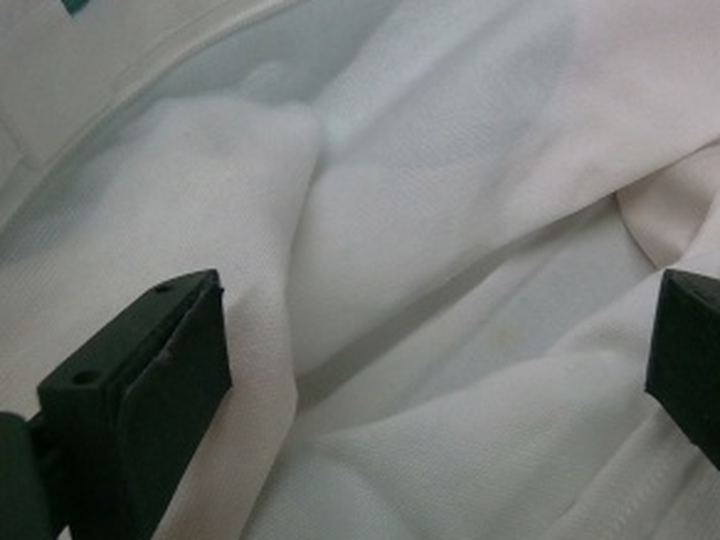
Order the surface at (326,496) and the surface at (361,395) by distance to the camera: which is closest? I'd say the surface at (326,496).
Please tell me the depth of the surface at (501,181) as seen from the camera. I'd estimate 6.4 inches.
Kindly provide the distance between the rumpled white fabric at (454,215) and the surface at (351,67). Roughly 2.5 inches.
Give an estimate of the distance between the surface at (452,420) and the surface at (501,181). Looks like 3.1 inches.
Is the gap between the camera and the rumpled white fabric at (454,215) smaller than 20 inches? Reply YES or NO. YES
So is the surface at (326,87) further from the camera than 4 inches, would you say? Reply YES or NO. YES
